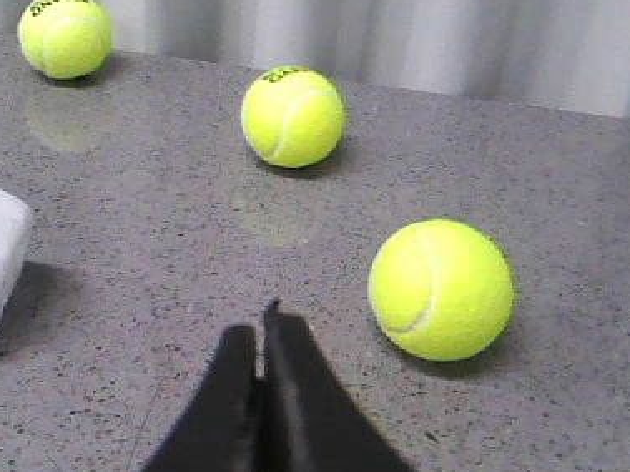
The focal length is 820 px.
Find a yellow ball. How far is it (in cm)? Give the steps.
Pixel: (439, 288)
Edge pixels: (369, 290), (512, 290)
Span in the image = 512 - 369 = 143 px
Real span: about 6.6 cm
Distance = focal length * real span / span in the image = 820 * 6.6 / 143 = 37.8 cm
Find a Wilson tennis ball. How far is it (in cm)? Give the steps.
Pixel: (62, 30)
Edge pixels: (17, 34), (110, 34)
Span in the image = 110 - 17 = 93 px
Real span: about 6.8 cm
Distance = focal length * real span / span in the image = 820 * 6.8 / 93 = 60.0 cm
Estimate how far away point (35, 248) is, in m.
0.454
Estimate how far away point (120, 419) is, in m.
0.357
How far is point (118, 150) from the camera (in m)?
0.551
